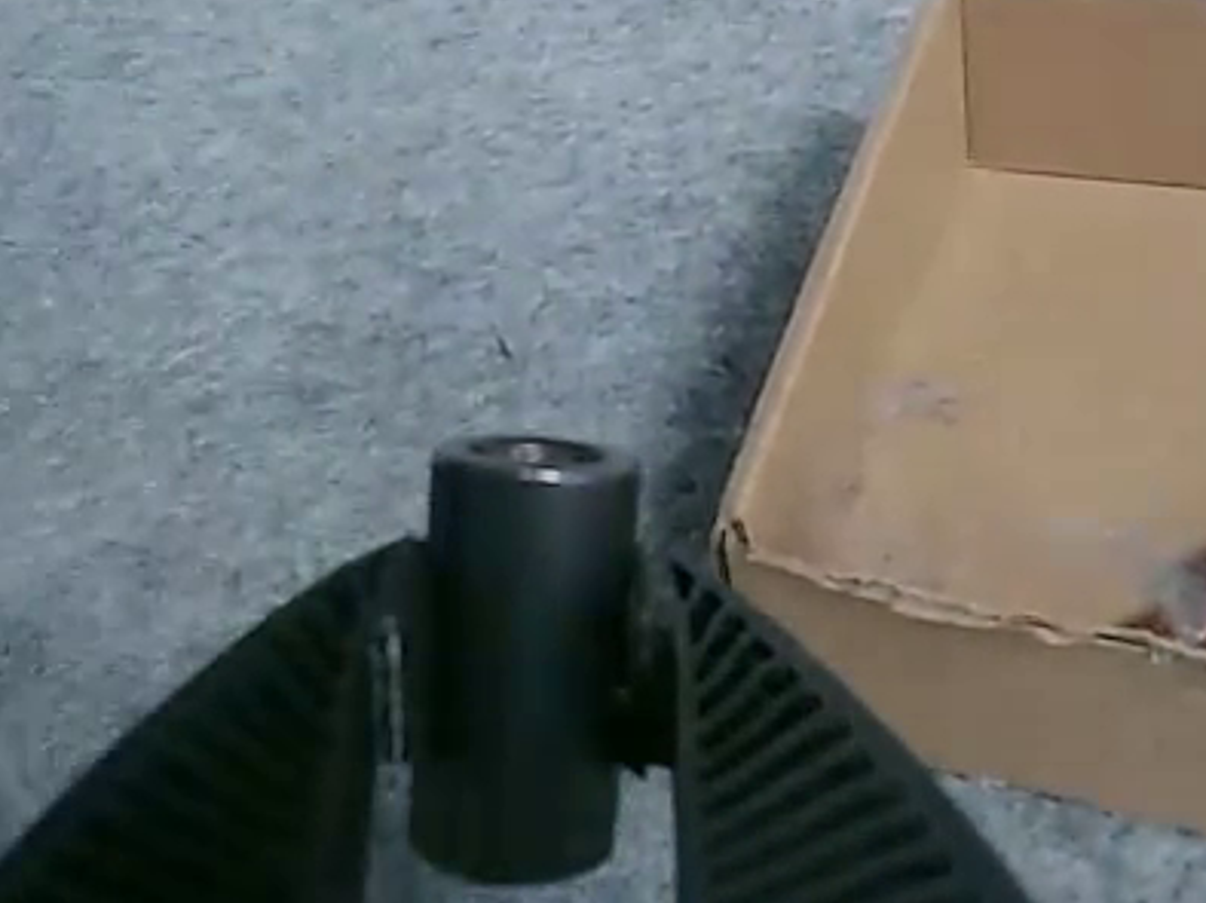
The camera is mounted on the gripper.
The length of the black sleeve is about thirty-nine millimetres.
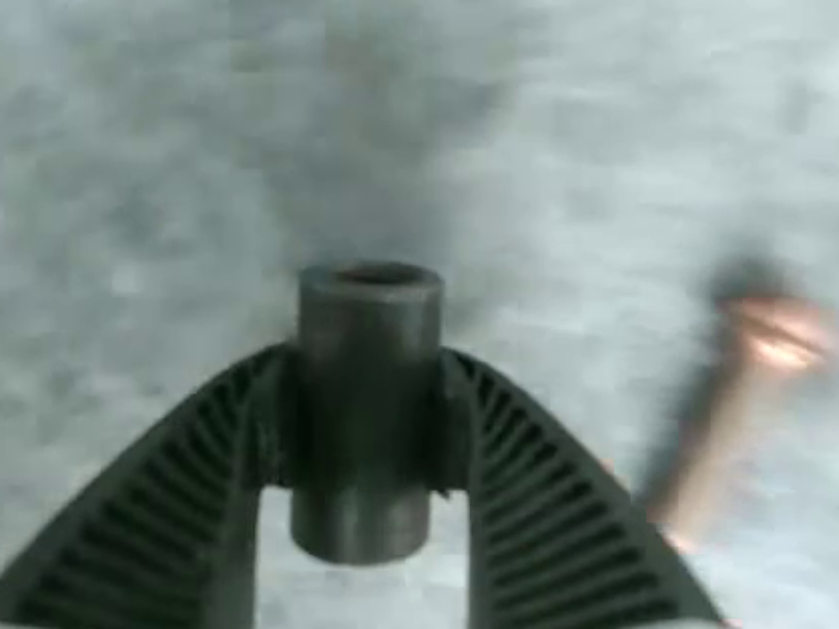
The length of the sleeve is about thirty-nine millimetres.
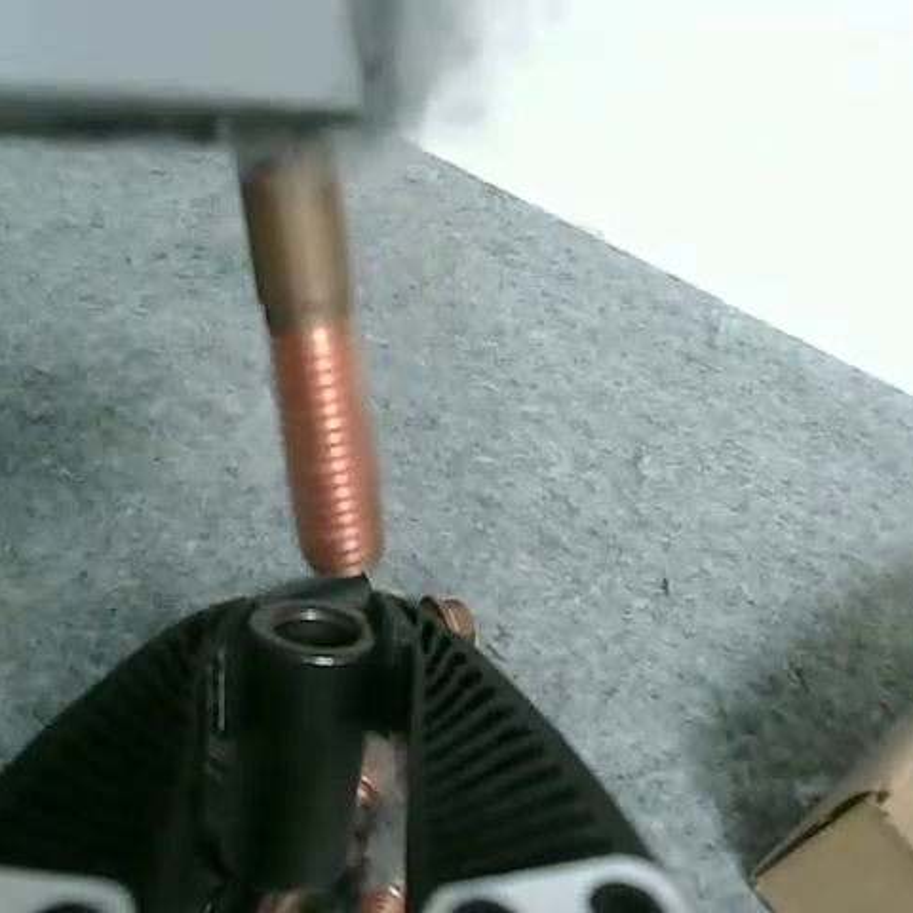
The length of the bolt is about forty-eight millimetres.
